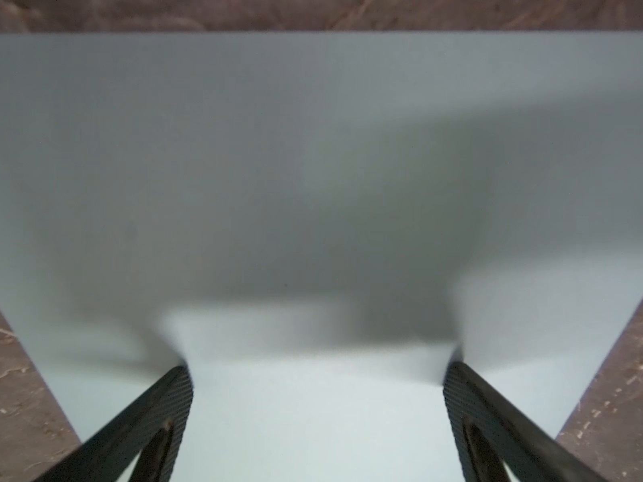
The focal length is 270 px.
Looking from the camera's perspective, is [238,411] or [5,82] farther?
[238,411]

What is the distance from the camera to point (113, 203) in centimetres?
6.7

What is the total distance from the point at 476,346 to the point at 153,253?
0.339ft

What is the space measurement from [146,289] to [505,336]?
0.113m

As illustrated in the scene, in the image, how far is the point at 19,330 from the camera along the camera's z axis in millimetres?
86

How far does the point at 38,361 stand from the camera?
0.093 meters

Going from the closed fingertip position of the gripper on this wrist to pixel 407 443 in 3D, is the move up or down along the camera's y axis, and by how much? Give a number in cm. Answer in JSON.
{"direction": "down", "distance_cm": 3.3}

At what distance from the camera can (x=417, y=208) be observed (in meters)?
0.069

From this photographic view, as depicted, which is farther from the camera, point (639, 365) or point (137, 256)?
point (639, 365)

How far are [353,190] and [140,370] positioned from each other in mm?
93

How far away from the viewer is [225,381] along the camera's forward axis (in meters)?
0.098

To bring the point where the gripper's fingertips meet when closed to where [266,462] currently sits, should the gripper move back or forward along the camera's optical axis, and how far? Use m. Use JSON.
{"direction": "forward", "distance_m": 0.026}

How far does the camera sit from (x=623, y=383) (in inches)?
3.98

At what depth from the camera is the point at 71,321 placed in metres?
0.085

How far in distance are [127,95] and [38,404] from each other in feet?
0.388

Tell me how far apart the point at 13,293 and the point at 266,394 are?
0.083m

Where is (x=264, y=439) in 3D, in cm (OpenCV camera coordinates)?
(-2.4, 7.6, 11.4)

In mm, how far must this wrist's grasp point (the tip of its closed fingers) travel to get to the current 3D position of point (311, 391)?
7

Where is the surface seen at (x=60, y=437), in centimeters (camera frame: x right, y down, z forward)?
(-10.7, 7.5, 11.3)

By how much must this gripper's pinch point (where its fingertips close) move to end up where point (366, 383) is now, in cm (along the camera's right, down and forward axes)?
(1.8, 0.1, 0.3)

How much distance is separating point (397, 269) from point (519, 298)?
1.56 inches

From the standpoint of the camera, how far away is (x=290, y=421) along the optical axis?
10.9 cm

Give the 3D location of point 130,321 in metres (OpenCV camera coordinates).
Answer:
(-0.060, 0.023, 0.085)

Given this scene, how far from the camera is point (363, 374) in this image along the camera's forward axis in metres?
0.097

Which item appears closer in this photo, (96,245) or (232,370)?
(96,245)
